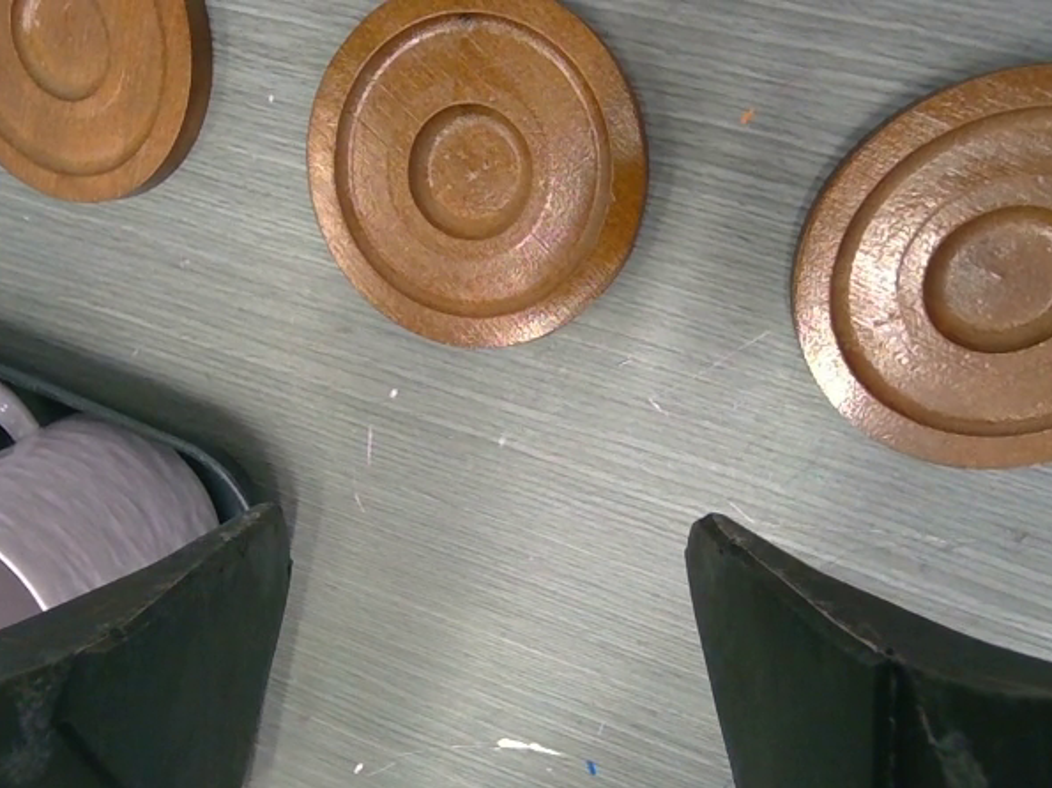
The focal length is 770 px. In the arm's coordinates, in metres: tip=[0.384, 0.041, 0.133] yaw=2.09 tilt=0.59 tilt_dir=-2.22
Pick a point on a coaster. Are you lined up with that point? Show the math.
Coaster: at (1028, 255)
Spot straight below the gripper: (584, 372)
Gap right in the picture: about 0.122 m
Gap up in the picture: about 0.043 m
Picture right, in the arm's axes = (cos(yaw), sin(yaw)) = (cos(2.09), sin(2.09)) = (-0.496, 0.868)
Picture up, in the arm's axes = (-sin(yaw), cos(yaw)) = (-0.868, -0.496)
Move = gap right * picture right + gap up * picture up = 0.122 * (-0.496, 0.868) + 0.043 * (-0.868, -0.496) = (-0.098, 0.085) m
Target = tip + move = (0.384, 0.041) + (-0.098, 0.085) = (0.286, 0.126) m
Distance to move = sqrt((-0.098)^2 + 0.085^2) = 0.130 m
Lined up (within 0.02 m)? 0.130 >= 0.02, so no
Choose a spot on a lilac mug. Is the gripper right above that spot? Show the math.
Lilac mug: at (82, 504)
Spot straight below the gripper: (584, 372)
Gap right in the picture: about -0.173 m
Gap up in the picture: about -0.047 m
Picture right, in the arm's axes = (cos(yaw), sin(yaw)) = (cos(2.09), sin(2.09)) = (-0.496, 0.868)
Picture up, in the arm's axes = (-sin(yaw), cos(yaw)) = (-0.868, -0.496)
Move = gap right * picture right + gap up * picture up = -0.173 * (-0.496, 0.868) + (-0.047) * (-0.868, -0.496) = (0.127, -0.127) m
Target = tip + move = (0.384, 0.041) + (0.127, -0.127) = (0.511, -0.086) m
Distance to move = sqrt(0.127^2 + (-0.127)^2) = 0.180 m
Lined up (within 0.02 m)? 0.180 >= 0.02, so no
